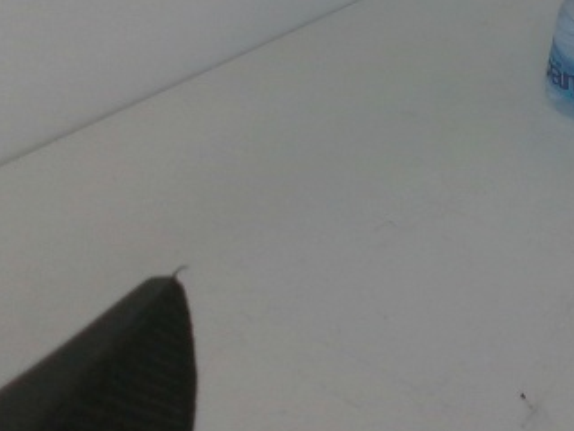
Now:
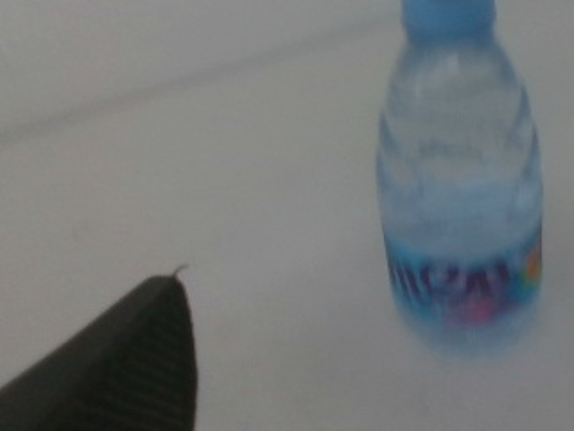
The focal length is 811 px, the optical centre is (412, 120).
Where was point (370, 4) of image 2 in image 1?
[197, 61]
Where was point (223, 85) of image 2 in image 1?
[67, 158]
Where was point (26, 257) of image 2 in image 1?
out of view
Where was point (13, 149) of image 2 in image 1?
out of view
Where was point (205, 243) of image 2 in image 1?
hidden
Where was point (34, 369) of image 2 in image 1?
on the gripper
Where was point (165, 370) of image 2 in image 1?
on the gripper
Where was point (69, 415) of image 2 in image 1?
on the gripper
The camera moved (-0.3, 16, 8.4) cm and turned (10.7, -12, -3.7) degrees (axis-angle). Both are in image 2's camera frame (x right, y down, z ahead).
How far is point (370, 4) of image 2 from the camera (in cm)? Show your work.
In image 1: (197, 61)
Lens distortion: small
Without the rotation = (197, 61) rotated by (-10.7, 12, 3.7) degrees = (371, 205)
Disparity in y = 205 − 4 = 201 px
Pixels from centre = 205 − 120 = 85 px
Depth = (focal length × move down − pixels from centre × move ahead) / disparity = (811 × 16 − 85 × 8.4) / 201 = (12976 − 714) / 201 = 12262 / 201 = 61.0 cm
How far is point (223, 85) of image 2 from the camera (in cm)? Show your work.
In image 1: (67, 158)
Lens distortion: small
Without the rotation = (67, 158) rotated by (-10.7, 12, 3.7) degrees = (242, 290)
Disparity in y = 290 − 85 = 205 px
Pixels from centre = 290 − 120 = 170 px
Depth = (focal length × move down − pixels from centre × move ahead) / disparity = (811 × 16 − 170 × 8.4) / 205 = (12976 − 1428) / 205 = 11548 / 205 = 56.3 cm
